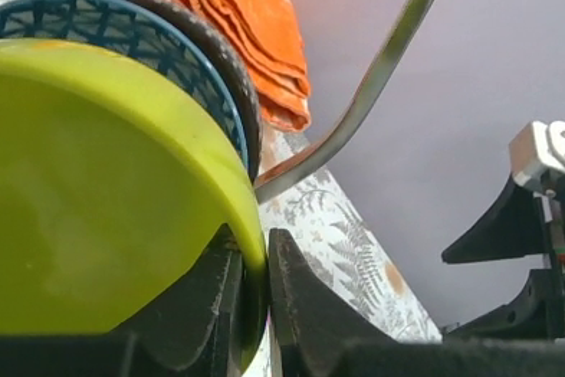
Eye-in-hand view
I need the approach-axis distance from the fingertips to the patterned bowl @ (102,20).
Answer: 0.074 m in the pointing direction.
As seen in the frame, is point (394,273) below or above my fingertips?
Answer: Point (394,273) appears below the fingertips in the frame.
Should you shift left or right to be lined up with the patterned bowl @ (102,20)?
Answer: It's left for the patterned bowl @ (102,20).
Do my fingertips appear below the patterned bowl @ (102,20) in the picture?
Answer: Yes.
